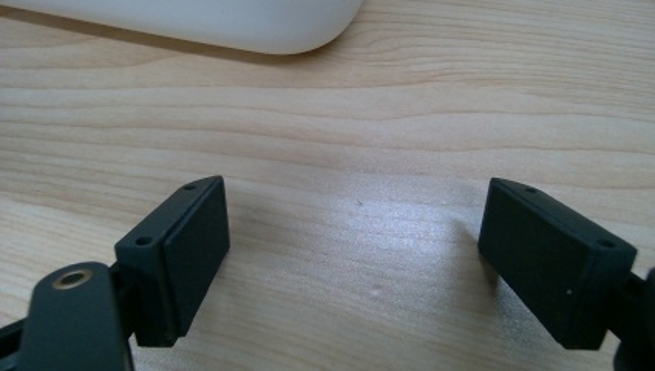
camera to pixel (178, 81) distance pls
~5 inches.
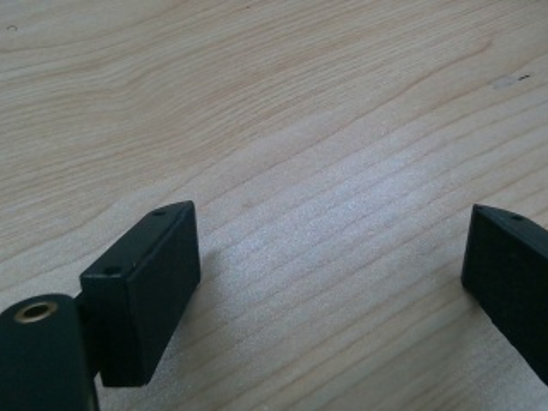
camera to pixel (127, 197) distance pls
~5 inches.
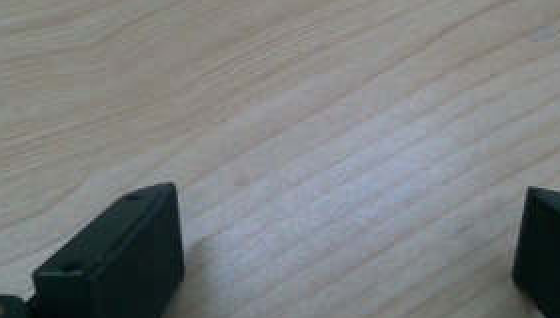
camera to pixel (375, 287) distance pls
~4 inches.
